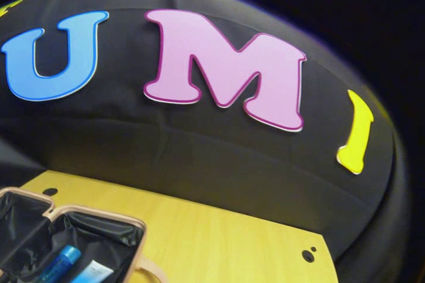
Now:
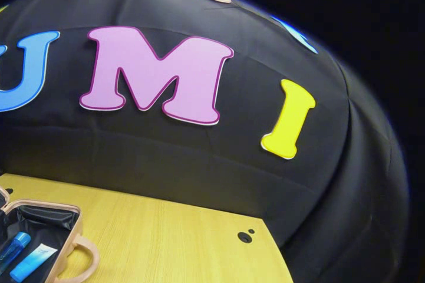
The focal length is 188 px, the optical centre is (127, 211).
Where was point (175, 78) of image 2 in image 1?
[257, 74]
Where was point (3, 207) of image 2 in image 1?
[47, 213]
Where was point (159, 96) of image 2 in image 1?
[241, 93]
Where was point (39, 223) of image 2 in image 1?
[91, 233]
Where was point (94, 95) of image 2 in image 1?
[162, 84]
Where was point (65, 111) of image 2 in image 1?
[125, 102]
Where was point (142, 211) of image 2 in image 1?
[209, 223]
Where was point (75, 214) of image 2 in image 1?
[137, 229]
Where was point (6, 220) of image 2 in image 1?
[51, 229]
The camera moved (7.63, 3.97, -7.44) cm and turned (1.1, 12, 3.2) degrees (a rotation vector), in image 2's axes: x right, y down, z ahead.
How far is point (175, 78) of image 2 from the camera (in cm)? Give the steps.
Match in image 1: (257, 74)
Lens distortion: too large to triangulate
Estimated depth ~ 33.1 cm
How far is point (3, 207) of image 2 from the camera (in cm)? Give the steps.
Match in image 1: (47, 213)
Lens distortion: too large to triangulate
Estimated depth ~ 45.5 cm
